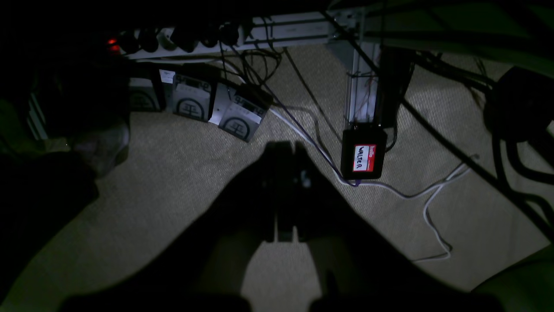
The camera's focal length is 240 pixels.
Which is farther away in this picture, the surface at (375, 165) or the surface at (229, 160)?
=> The surface at (229, 160).
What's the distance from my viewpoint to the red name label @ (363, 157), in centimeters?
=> 55.1 cm.
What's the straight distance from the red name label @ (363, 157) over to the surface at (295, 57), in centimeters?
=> 28.6 cm.
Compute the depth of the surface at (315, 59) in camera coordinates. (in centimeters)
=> 56.3 cm.
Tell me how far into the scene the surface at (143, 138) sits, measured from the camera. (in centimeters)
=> 63.7 cm.
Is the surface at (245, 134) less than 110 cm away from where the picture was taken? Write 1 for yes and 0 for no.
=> 1
